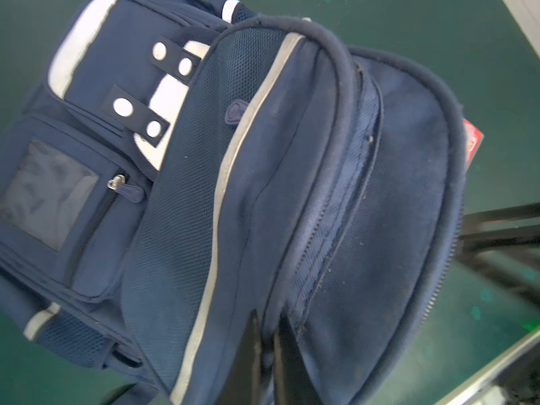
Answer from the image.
To move the red blister packet at (x=475, y=135) toward the middle of the image, do I slide it right or left?
Options: right | left
left
If this photo were placed immediately to the left of another photo, would the red blister packet at (x=475, y=135) be closer to the join than to this photo's outer edge?
Options: no | yes
yes
